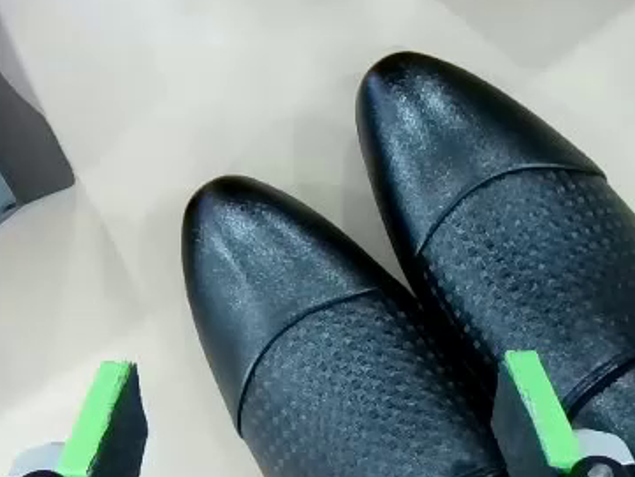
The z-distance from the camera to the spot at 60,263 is 265 millimeters.
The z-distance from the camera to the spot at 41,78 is 271 millimeters.
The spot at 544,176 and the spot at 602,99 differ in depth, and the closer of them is the spot at 544,176.
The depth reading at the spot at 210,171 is 261 millimeters.
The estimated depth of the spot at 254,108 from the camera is 260 millimeters.
